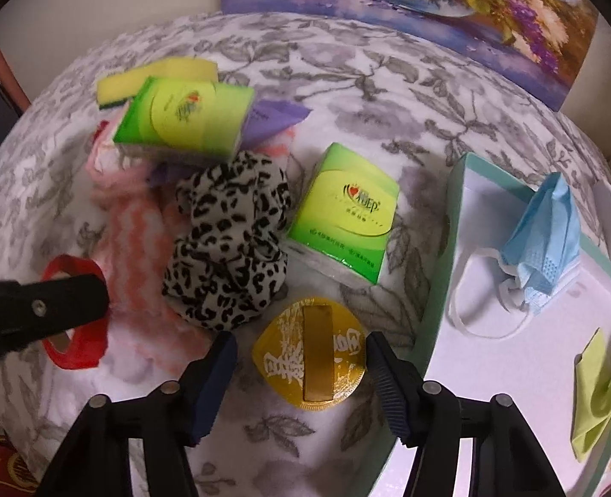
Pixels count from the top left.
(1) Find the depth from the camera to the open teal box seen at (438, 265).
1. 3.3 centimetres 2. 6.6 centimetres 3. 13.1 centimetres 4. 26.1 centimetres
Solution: 3. 13.1 centimetres
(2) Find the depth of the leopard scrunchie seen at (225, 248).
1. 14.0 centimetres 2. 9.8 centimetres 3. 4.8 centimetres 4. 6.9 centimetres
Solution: 2. 9.8 centimetres
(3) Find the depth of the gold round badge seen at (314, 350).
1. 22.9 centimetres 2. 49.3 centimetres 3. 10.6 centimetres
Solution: 3. 10.6 centimetres
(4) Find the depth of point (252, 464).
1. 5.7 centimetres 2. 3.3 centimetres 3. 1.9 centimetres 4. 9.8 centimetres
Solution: 4. 9.8 centimetres
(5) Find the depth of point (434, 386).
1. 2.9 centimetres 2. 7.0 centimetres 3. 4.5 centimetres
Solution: 2. 7.0 centimetres
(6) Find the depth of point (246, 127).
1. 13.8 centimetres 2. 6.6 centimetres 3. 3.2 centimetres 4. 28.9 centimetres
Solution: 1. 13.8 centimetres
